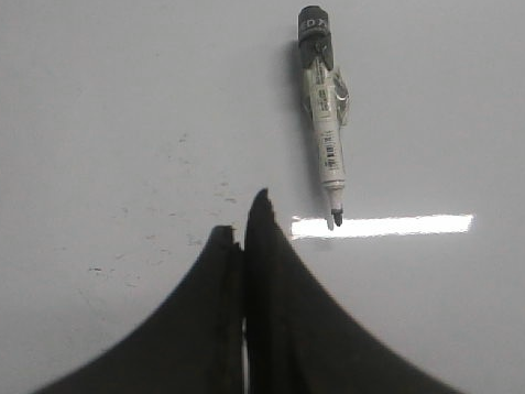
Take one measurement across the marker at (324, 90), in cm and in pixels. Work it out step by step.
True size: about 13.3 cm
Endpoints: (318, 7), (335, 223)
Size in the image = sqrt((335 - 318)^2 + (223 - 7)^2) = 217 px
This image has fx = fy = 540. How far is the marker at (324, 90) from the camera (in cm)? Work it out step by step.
Distance = focal length * true size / size in the image = 540 * 13.3 / 217 = 33.1 cm
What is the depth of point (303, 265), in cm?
10.5
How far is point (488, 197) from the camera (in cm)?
33.7
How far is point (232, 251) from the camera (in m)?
0.11
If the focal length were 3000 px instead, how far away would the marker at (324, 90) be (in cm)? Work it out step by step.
Distance = focal length * true size / size in the image = 3000 * 13.3 / 217 = 183.9 cm
